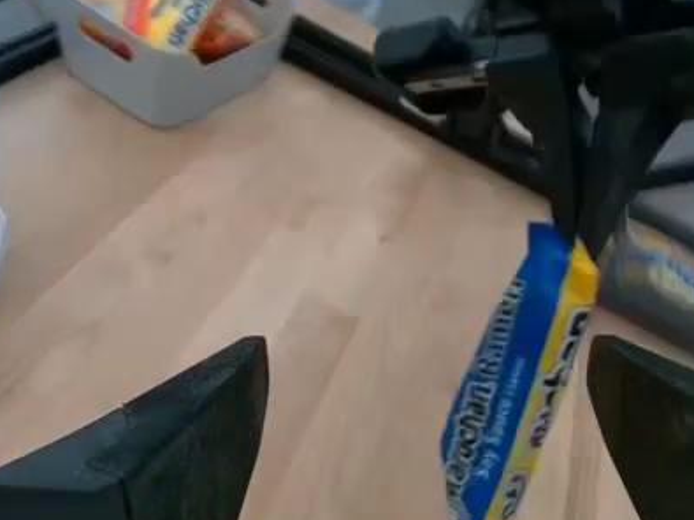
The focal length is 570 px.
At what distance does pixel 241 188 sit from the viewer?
484 mm

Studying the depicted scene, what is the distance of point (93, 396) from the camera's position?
1.094 ft

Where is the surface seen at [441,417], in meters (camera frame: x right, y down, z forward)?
(0.067, 0.111, 0.396)

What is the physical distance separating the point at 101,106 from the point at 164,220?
0.137 meters

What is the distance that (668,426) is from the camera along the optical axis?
0.079 m

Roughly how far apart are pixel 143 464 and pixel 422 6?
119.89 inches

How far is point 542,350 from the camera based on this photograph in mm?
191

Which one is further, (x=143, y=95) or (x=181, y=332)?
(x=143, y=95)

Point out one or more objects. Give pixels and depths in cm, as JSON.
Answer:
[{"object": "packet", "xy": [517, 410], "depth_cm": 20.0}]

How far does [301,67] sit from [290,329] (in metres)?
0.346

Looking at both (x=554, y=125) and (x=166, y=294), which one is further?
(x=166, y=294)

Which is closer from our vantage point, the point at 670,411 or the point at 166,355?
the point at 670,411

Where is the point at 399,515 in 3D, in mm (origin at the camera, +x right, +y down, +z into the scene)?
(32, 155, 340)

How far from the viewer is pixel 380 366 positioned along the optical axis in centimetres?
40.9

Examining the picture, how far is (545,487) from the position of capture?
38.4cm

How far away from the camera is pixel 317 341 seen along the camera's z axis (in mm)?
406

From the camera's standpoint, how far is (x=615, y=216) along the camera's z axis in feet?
0.639

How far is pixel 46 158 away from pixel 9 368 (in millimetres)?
180
